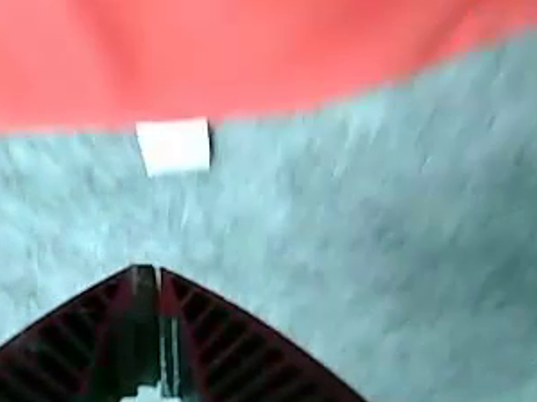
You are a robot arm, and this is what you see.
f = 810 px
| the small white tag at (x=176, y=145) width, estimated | 1.6 cm |
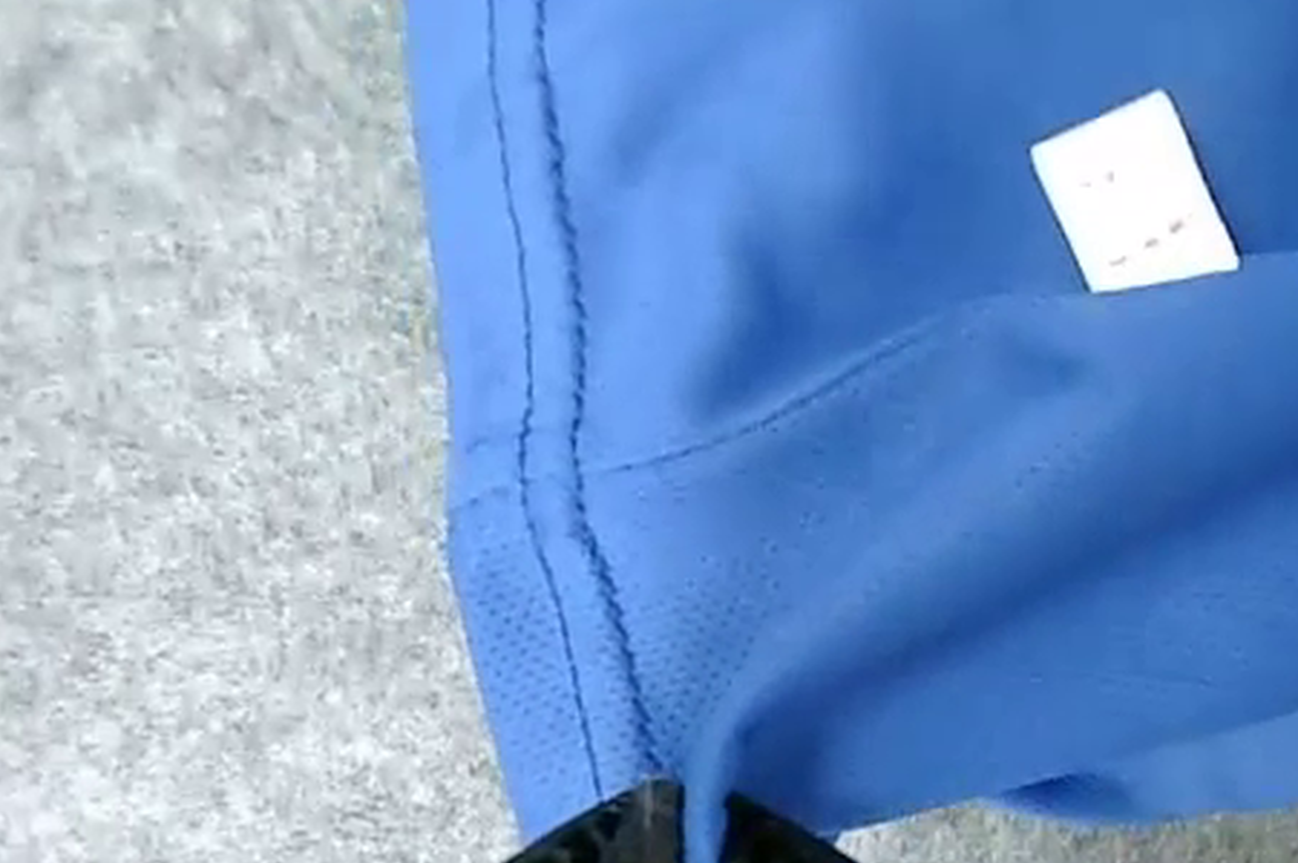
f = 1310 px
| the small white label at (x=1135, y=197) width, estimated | 1.7 cm |
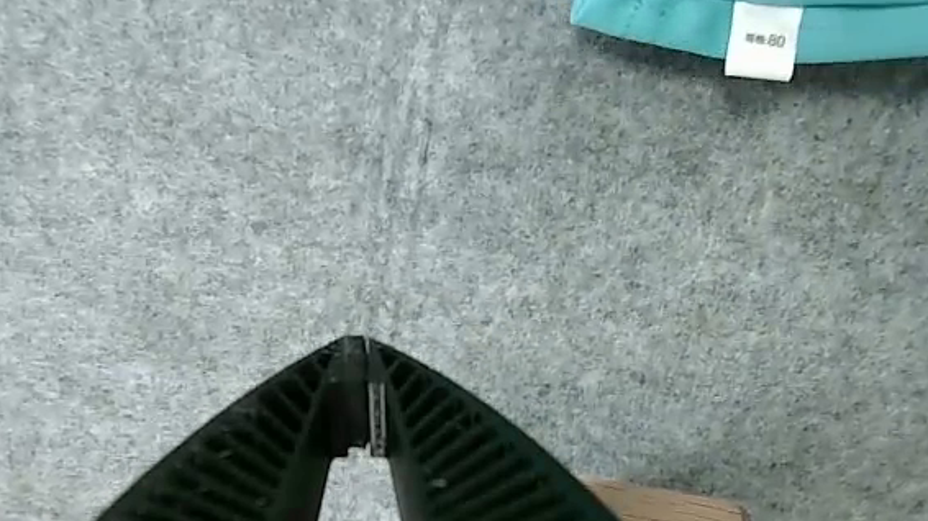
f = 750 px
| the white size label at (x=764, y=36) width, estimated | 1.5 cm |
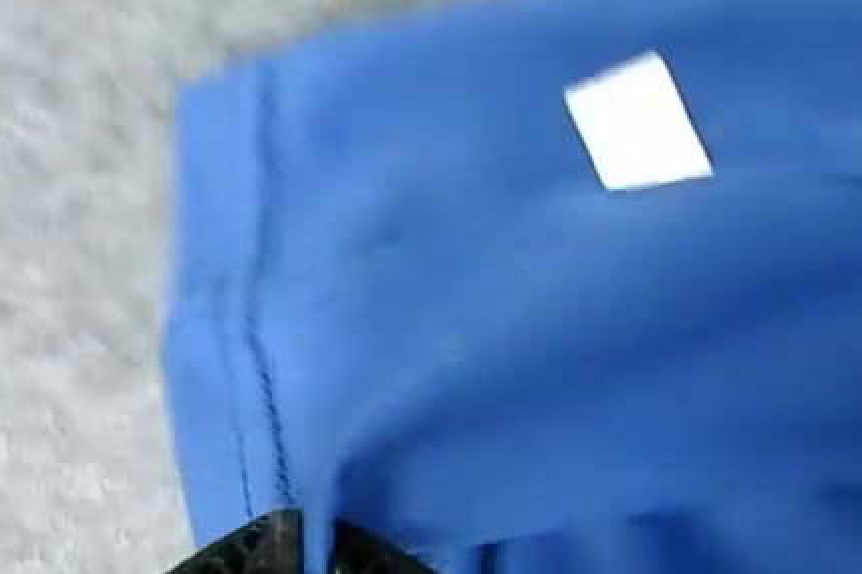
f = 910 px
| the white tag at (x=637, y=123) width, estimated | 1.7 cm |
